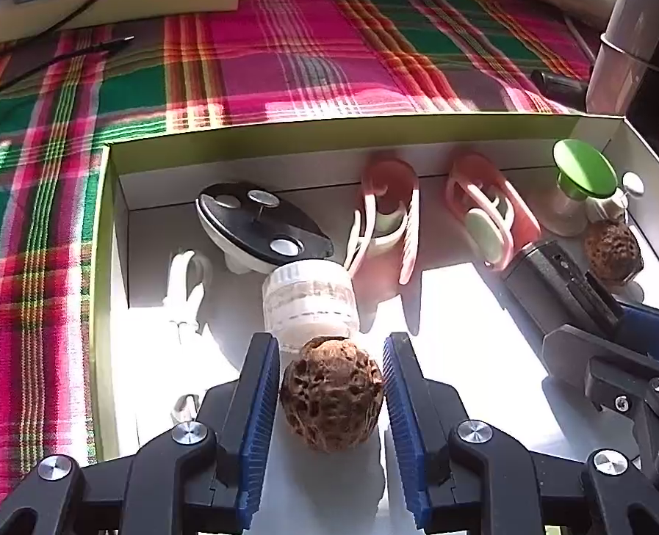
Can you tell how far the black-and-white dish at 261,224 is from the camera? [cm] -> 14.1
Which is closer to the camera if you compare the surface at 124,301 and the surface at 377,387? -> surface at 377,387
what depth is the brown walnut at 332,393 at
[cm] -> 10.8
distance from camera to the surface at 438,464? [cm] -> 7.6
